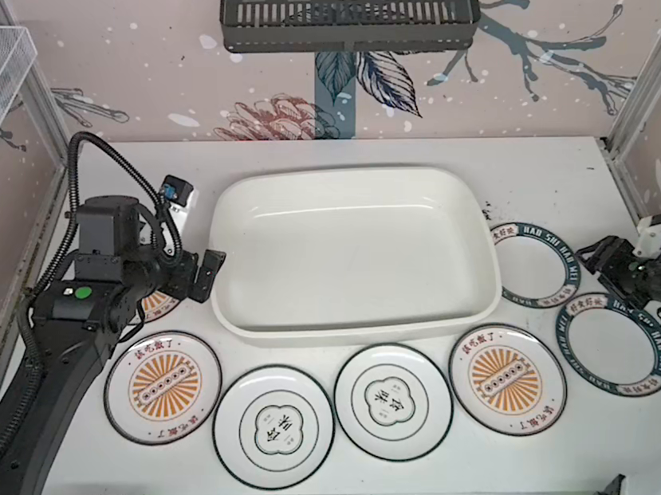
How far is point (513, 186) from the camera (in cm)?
116.1
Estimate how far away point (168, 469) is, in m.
0.824
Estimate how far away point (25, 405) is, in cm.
46.9
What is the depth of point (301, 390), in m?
0.891
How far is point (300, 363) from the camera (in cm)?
91.5
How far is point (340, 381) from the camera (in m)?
0.892
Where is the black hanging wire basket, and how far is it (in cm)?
(263, 9), 95.4 cm
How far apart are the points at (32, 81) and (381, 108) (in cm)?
69.3
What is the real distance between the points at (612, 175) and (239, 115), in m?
0.783
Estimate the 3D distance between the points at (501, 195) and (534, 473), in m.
0.524
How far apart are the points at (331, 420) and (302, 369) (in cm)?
9.1
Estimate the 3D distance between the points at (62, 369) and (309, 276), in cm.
55.9
